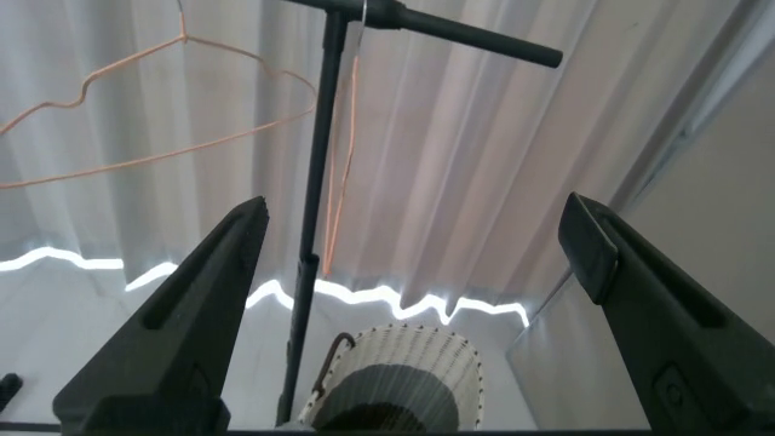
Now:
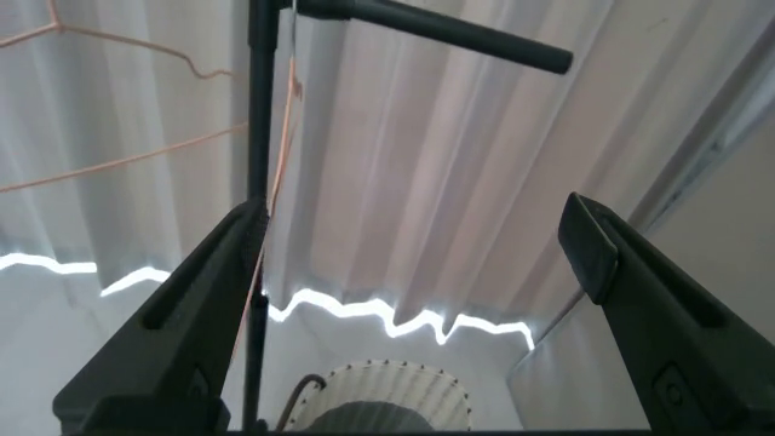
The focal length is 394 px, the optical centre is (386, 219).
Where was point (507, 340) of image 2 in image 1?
[505, 320]
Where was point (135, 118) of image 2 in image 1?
[164, 119]
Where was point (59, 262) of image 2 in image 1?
[84, 257]
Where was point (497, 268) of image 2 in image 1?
[494, 252]
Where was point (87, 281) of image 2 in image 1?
[112, 276]
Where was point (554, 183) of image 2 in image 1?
[543, 171]
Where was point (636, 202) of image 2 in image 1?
[615, 188]
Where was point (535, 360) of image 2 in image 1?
[532, 335]
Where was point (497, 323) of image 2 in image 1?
[494, 305]
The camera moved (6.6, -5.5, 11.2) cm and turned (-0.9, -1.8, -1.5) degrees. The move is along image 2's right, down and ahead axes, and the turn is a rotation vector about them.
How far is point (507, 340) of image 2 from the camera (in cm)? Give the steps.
Same point in image 1: (505, 320)
Lens distortion: small
Without the rotation = (505, 320) rotated by (0.9, 1.8, 1.5) degrees = (516, 318)
Disparity in y = 318 - 340 = -22 px
Pixels from centre = 318 - 219 = 99 px
Depth = (focal length * move down - pixels from centre * move ahead) / disparity = (394 * (-5.5) - 99 * 11.2) / (-22) = (-2167 - 1108.8) / (-22) = -3275.8 / (-22) = 148.9 cm
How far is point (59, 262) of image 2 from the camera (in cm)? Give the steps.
Same point in image 1: (84, 257)
Lens distortion: small
Without the rotation = (84, 257) rotated by (0.9, 1.8, 1.5) degrees = (103, 242)
Disparity in x = 103 - 59 = 44 px
Pixels from centre = 103 - 386 = -283 px
Depth = (focal length * move right - pixels from centre * move ahead) / disparity = (394 * 6.6 - (-283) * 11.2) / 44 = (2600.4 - (-3169.6)) / 44 = 5770 / 44 = 131.1 cm
